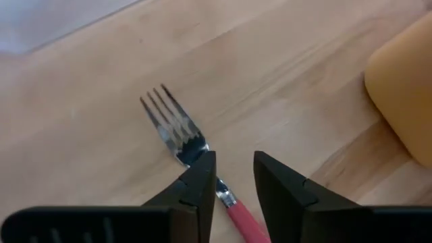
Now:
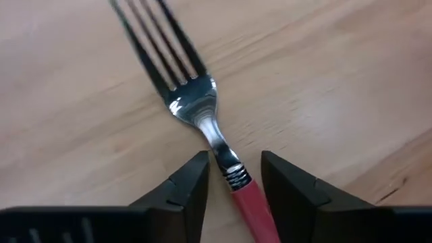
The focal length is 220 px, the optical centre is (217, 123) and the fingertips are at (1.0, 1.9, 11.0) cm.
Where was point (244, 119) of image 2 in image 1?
[226, 160]
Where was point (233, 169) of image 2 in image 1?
[225, 193]
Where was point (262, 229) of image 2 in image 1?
[251, 234]
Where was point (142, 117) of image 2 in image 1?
[158, 168]
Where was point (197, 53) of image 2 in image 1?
[191, 121]
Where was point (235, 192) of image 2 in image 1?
[228, 208]
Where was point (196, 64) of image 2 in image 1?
[192, 128]
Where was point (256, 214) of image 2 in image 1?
[245, 224]
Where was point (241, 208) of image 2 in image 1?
[233, 219]
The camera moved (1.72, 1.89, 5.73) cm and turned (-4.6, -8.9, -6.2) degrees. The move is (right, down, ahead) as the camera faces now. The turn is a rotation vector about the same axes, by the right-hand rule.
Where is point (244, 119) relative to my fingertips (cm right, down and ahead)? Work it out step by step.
Match in image 1: (226, 160)
Lens distortion: small
With the camera's turn undone = (226, 160) rotated by (4.6, 8.9, 6.2) degrees = (257, 145)
Shift in y = 145 − 119 = 26 px
Pixels from centre = 145 − 123 = 22 px
Depth = (focal length × move down − pixels from centre × move ahead) ÷ shift = (220 × 1.89 − 22 × 5.73) ÷ 26 = (415.8 − 126.06) ÷ 26 = 289.74 ÷ 26 = 11.1 cm
Right of the camera = (x − centre x) × depth ÷ focal length = (244 − 217) × 11.1 ÷ 220 = 1.4 cm
Down from the camera = (y − centre y) × depth ÷ focal length = (119 − 123) × 11.1 ÷ 220 = -0.2 cm
From the fingertips = (right, down, depth) − fingertips = (1.4, -0.2, 11.1) − (1.0, 1.9, 11.0) = (0.4, -2.1, 0.1) cm
If I closed now, would that point be between the fingertips? no
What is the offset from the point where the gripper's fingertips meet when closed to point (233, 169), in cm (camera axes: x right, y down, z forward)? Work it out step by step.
Match in image 1: (225, 193)
Lens distortion: small
With the camera's turn undone = (225, 193) rotated by (4.6, 8.9, 6.2) degrees = (252, 177)
Shift in x = 252 − 233 = 19 px
Pixels from centre = 252 − 217 = 35 px
Depth = (focal length × move right − pixels from centre × move ahead) ÷ shift = (220 × 1.72 − 35 × 5.73) ÷ 19 = (378.4 − 200.55) ÷ 19 = 177.85 ÷ 19 = 9.4 cm
Right of the camera = (x − centre x) × depth ÷ focal length = (233 − 217) × 9.4 ÷ 220 = 0.7 cm
Down from the camera = (y − centre y) × depth ÷ focal length = (169 − 123) × 9.4 ÷ 220 = 2.0 cm
From the fingertips = (right, down, depth) − fingertips = (0.7, 2.0, 9.4) − (1.0, 1.9, 11.0) = (-0.3, 0.1, -1.6) cm
If I closed now, would that point be between the fingertips? yes
